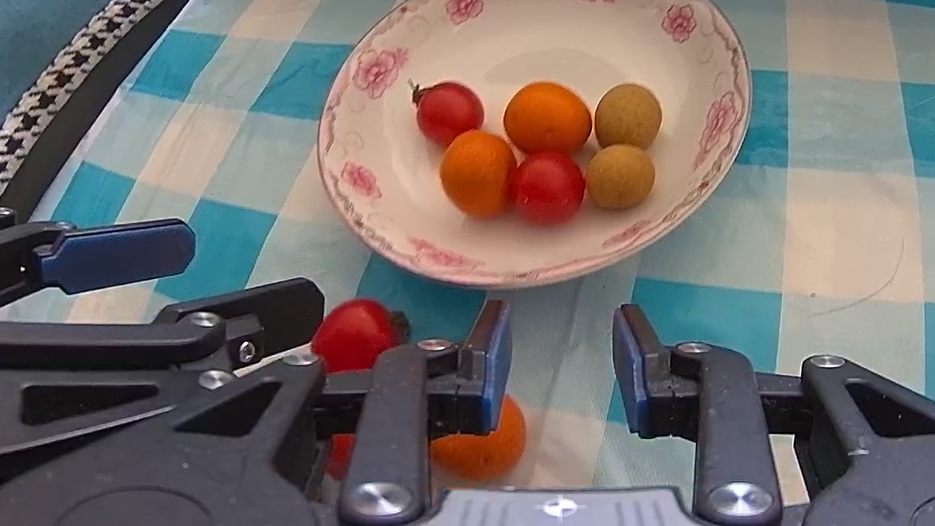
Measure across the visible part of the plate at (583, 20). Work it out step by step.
Actual size ≈ 17.7 cm
Edge pixels: (333, 202), (737, 35)
Apparent size = √((737 − 333)² + (202 − 35)²) = 437 px
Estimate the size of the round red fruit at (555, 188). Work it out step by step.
Actual size ≈ 2.8 cm
Edge pixels: (509, 188), (584, 188)
Apparent size = 584 − 509 = 75 px
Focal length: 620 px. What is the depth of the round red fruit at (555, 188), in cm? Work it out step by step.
Depth = focal length × actual size ÷ apparent size = 620 × 2.8 ÷ 75 = 23.1 cm
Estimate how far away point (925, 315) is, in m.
0.192
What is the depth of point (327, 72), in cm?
31.9
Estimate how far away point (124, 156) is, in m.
0.298
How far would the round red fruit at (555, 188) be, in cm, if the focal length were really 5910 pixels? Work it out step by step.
Depth = focal length × actual size ÷ apparent size = 5910 × 2.8 ÷ 75 = 220.6 cm
